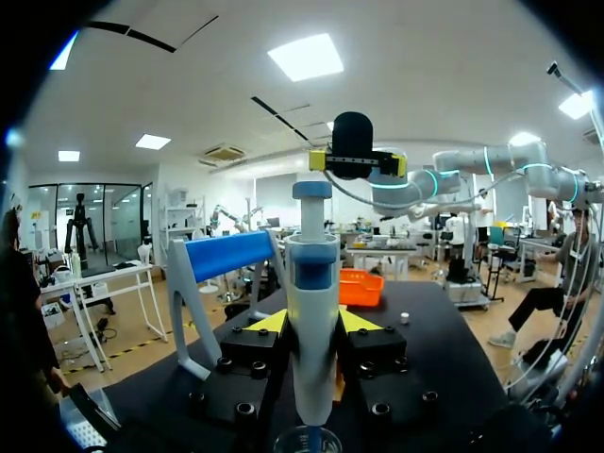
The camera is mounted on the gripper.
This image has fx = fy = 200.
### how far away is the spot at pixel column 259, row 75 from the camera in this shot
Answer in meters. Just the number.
1.584

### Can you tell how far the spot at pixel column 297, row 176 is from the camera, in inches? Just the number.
233.9

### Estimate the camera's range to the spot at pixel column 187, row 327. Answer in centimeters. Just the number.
164.3

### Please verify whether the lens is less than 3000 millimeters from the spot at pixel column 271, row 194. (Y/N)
N

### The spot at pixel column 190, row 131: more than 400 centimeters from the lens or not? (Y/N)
N

